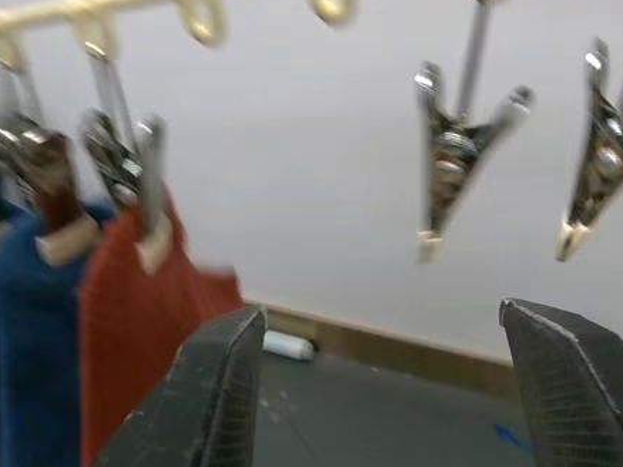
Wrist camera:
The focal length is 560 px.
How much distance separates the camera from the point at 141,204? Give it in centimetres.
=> Approximately 19.0 cm
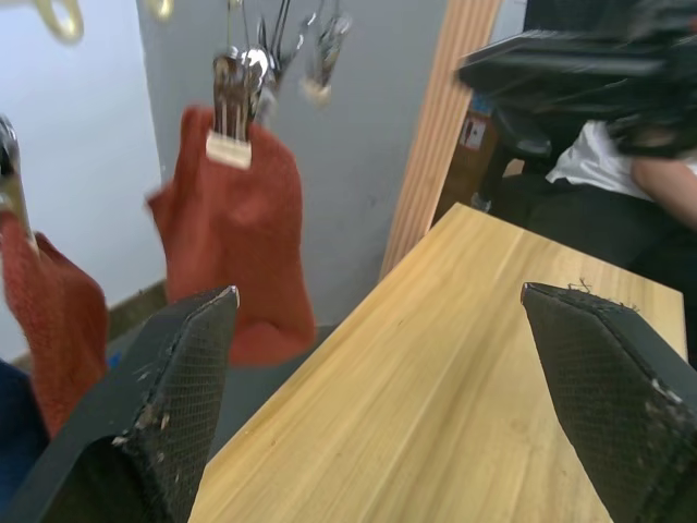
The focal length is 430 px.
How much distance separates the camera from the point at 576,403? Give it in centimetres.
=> Approximately 8.1 cm
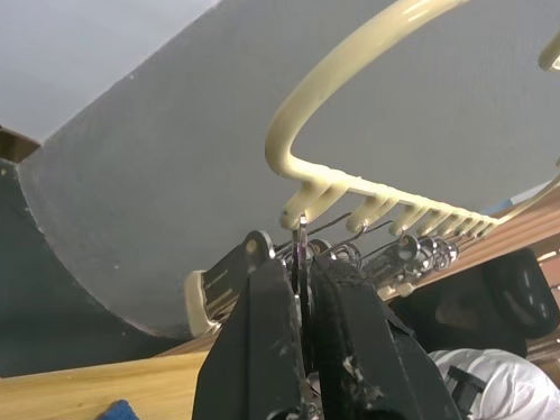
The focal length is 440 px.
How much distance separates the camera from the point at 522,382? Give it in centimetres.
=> Approximately 103.3 cm
